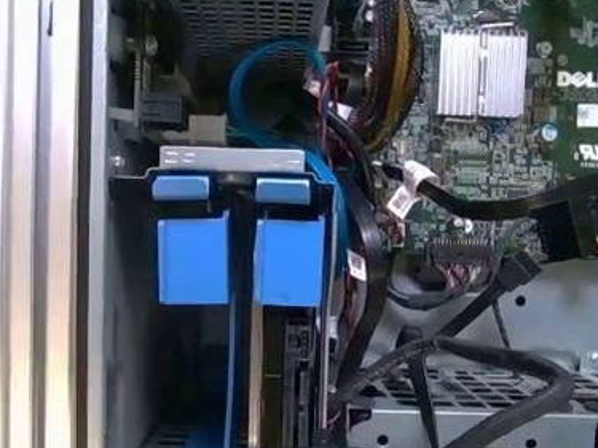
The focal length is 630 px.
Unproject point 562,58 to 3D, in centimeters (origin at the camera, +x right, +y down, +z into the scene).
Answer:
(13.4, -8.4, 33.4)

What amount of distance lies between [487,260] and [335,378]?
0.121 m

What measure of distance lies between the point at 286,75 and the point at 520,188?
0.467 ft

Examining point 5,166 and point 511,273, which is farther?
point 5,166

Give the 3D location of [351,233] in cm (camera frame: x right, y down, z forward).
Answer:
(1.9, 0.4, 23.7)

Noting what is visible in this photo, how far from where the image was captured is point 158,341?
268 millimetres

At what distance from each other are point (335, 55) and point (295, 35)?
84 millimetres

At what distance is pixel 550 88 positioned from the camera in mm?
334

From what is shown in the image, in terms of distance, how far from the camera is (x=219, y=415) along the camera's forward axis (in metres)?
0.312

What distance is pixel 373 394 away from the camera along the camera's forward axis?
0.874ft

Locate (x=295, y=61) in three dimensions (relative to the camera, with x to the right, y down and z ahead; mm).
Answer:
(-1, -64, 258)

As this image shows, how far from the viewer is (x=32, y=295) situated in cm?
34.2

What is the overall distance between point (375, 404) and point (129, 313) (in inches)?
4.23

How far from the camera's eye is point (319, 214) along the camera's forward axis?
19.7 centimetres

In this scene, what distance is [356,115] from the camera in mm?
272

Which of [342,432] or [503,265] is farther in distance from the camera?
[503,265]

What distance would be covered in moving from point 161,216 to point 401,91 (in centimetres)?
12.0

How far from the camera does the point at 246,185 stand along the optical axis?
7.77 inches

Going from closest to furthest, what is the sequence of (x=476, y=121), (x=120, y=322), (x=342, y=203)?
1. (x=120, y=322)
2. (x=342, y=203)
3. (x=476, y=121)

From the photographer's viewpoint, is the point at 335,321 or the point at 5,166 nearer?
the point at 335,321

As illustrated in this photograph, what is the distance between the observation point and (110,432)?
8.13 inches

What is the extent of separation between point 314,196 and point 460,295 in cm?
15.9

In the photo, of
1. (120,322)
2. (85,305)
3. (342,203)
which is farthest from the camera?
(342,203)
